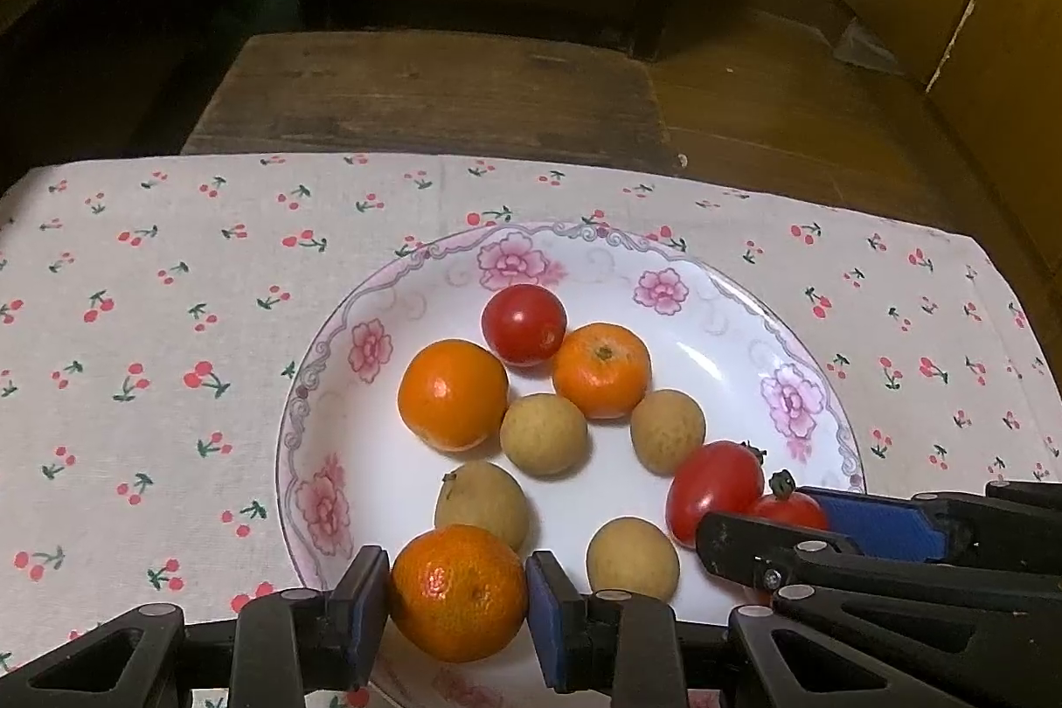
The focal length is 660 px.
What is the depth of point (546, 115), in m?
0.35
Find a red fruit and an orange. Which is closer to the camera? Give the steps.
Red fruit: pixel (719, 479), depth ~ 18.8 cm
Orange: pixel (457, 597), depth ~ 14.0 cm
Comparison: 14.0 < 18.8
Closer: orange
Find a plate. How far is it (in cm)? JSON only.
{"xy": [356, 479], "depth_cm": 19.8}
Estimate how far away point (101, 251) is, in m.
0.26
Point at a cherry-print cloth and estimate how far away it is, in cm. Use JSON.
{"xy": [64, 459], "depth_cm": 20.5}
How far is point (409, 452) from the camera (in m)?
0.21
